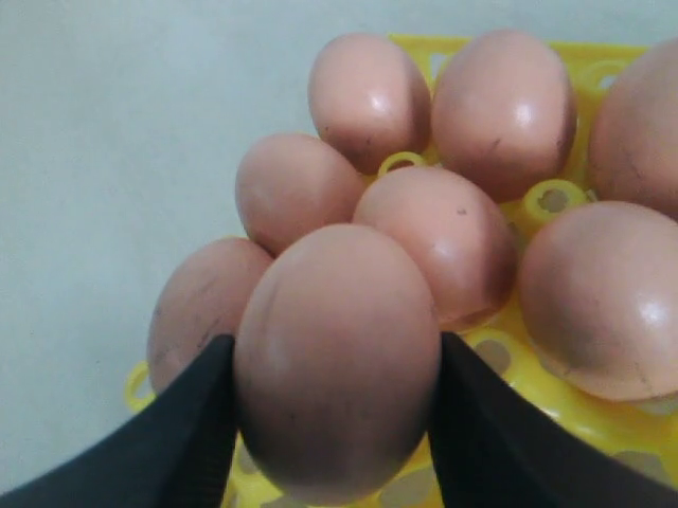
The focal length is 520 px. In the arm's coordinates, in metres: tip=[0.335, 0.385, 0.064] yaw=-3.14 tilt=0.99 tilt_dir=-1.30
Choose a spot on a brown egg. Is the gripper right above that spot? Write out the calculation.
Brown egg: pixel (337, 365)
Spot straight below the gripper: (334, 370)
Offset right in the picture ≈ 0.010 m
Offset up in the picture ≈ -0.008 m
Picture right, in the arm's axes = (cos(yaw), sin(yaw)) = (cos(-3.14), sin(-3.14)) = (-1.000, -0.002)
Picture up, in the arm's axes = (-sin(yaw), cos(yaw)) = (0.002, -1.000)
Move = offset right × picture right + offset up × picture up = 0.010 × (-1.000, -0.002) + (-0.008) × (0.002, -1.000) = (-0.010, 0.008) m
New position = tip + move = (0.335, 0.385) + (-0.010, 0.008) = (0.325, 0.393) m
Length of the move = √((-0.010)² + 0.008²) = 0.013 m
Lined up (within 0.02 m)? 0.013 < 0.02, so yes
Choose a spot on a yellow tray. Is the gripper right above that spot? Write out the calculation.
Yellow tray: pixel (551, 197)
Spot straight below the gripper: (334, 370)
Offset right in the picture ≈ 0.056 m
Offset up in the picture ≈ 0.050 m
Picture right, in the arm's axes = (cos(yaw), sin(yaw)) = (cos(-3.14), sin(-3.14)) = (-1.000, -0.002)
Picture up, in the arm's axes = (-sin(yaw), cos(yaw)) = (0.002, -1.000)
Move = offset right × picture right + offset up × picture up = 0.056 × (-1.000, -0.002) + 0.050 × (0.002, -1.000) = (-0.056, -0.050) m
New position = tip + move = (0.335, 0.385) + (-0.056, -0.050) = (0.279, 0.335) m
Length of the move = √((-0.056)² + (-0.050)²) = 0.075 m
Lined up (within 0.02 m)? 0.075 ≥ 0.02, so no
